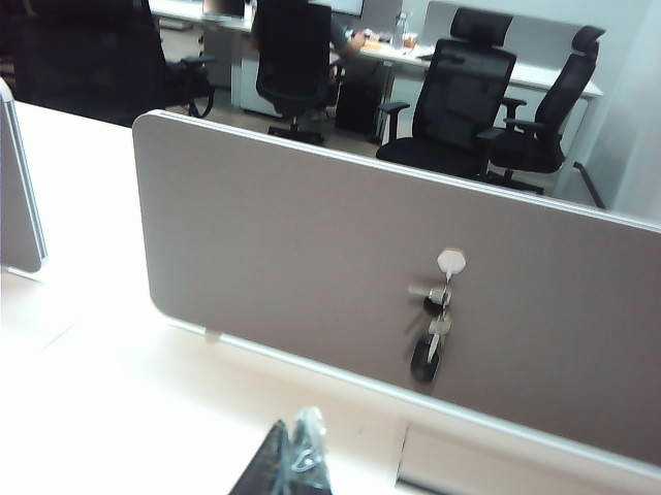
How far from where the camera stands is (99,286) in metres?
0.803

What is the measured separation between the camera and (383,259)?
22.08 inches

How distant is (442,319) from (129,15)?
1699 mm

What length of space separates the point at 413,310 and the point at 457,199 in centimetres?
15.9

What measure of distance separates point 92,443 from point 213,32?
3905 mm

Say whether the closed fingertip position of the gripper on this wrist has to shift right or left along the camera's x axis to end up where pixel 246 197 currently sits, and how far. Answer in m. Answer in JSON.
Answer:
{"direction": "left", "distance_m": 0.101}

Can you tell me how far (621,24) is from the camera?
133.31 inches

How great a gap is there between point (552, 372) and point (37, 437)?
2.025 feet

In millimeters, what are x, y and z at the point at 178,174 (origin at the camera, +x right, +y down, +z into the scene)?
(-197, -89, 585)

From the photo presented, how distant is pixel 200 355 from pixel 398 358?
29.2 centimetres

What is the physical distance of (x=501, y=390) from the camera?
23.83 inches

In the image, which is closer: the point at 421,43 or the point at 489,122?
the point at 489,122

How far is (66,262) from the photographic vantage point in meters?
0.846

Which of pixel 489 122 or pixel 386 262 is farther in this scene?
pixel 489 122

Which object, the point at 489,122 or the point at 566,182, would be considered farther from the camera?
the point at 566,182

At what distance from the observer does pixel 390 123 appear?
274.1 centimetres

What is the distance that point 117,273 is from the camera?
836 mm

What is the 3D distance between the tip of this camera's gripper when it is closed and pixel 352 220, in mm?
456

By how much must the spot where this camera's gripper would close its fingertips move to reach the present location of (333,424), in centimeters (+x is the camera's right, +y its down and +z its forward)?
(0.4, 20.0, 53.0)

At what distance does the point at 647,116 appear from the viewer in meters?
2.922

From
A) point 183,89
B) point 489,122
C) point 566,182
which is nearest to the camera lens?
point 489,122

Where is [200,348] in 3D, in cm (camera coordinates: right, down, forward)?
(-20.5, 15.4, 71.1)

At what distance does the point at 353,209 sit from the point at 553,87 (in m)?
2.989

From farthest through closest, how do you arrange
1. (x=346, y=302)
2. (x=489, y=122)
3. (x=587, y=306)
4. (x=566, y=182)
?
(x=566, y=182)
(x=489, y=122)
(x=346, y=302)
(x=587, y=306)

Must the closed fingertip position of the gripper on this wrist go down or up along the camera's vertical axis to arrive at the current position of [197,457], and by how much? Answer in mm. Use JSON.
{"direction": "down", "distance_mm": 214}

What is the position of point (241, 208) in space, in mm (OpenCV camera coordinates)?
(-118, -46, 583)

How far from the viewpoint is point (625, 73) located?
3.466 meters
